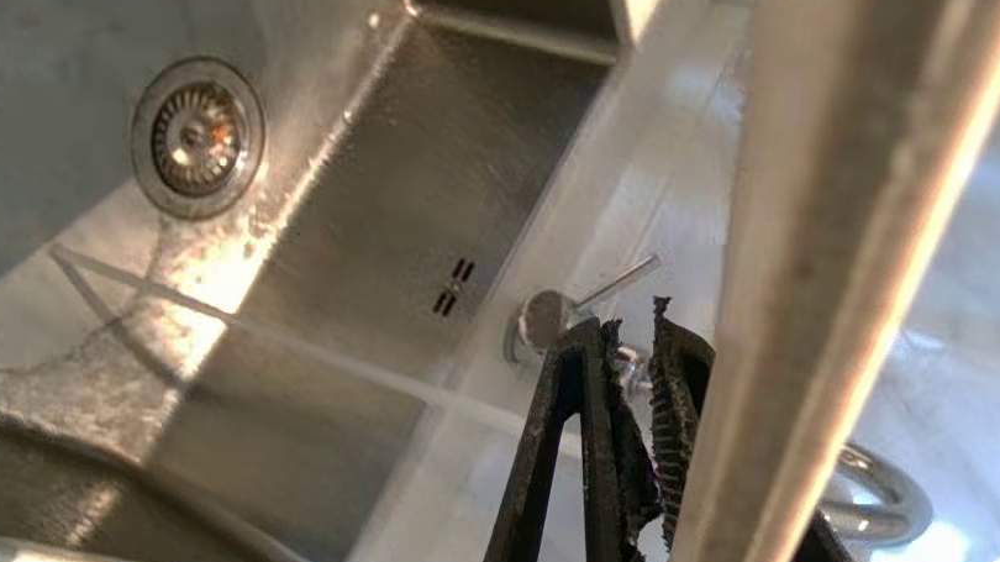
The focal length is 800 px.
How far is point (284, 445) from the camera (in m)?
0.622
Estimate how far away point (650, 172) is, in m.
0.741
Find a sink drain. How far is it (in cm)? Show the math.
Location: (196, 140)
Opposite edges: (197, 58), (197, 218)
Size in the image = 218 - 58 = 160 px
Physical size: about 11.4 cm
Depth = focal length * physical size / size in the image = 800 * 11.4 / 160 = 57.0 cm
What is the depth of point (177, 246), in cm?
59.6
